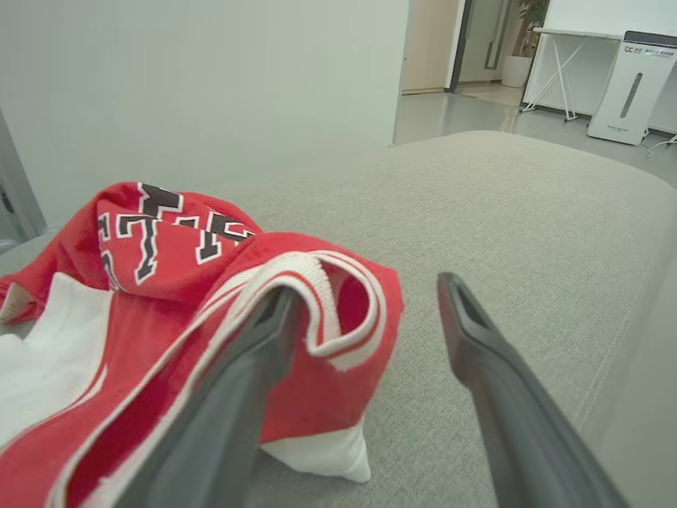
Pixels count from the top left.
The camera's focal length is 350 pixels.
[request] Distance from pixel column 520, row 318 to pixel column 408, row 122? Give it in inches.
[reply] 102.5
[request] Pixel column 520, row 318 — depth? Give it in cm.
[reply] 27.6
